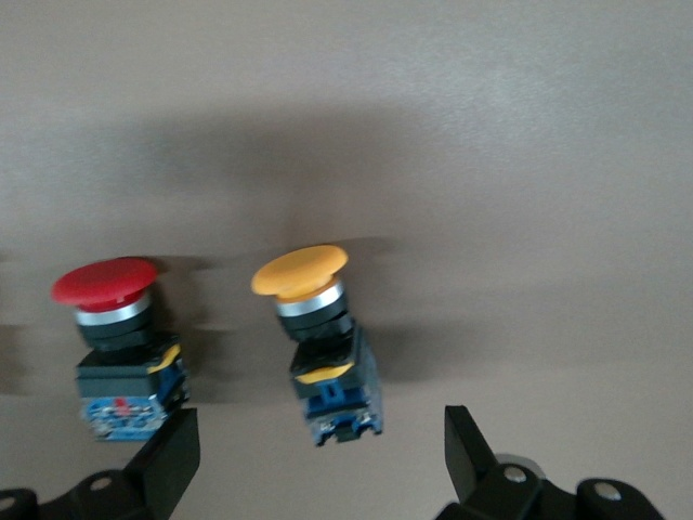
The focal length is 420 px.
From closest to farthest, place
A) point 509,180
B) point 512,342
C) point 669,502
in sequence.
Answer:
1. point 509,180
2. point 512,342
3. point 669,502

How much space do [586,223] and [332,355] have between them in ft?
0.408

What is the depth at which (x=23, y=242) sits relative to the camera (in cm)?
19.4

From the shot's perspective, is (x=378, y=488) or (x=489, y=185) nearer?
(x=489, y=185)

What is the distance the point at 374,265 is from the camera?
193mm

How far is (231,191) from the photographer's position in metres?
0.184

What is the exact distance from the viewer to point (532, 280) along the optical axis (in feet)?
0.629

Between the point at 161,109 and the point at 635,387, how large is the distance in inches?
10.08

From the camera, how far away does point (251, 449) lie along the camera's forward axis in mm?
225

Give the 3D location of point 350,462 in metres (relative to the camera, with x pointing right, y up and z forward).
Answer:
(0.001, -0.108, 0.225)

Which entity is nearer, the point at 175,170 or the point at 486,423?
the point at 175,170

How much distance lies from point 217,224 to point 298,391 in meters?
0.082

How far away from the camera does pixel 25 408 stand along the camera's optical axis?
22.1cm

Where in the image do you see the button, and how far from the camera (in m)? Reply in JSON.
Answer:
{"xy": [321, 326], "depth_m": 0.169}

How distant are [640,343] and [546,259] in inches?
2.59

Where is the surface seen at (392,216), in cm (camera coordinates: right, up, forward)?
(1.9, 2.0, 18.5)

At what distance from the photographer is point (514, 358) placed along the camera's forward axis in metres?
0.204

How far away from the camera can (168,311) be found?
0.203 m
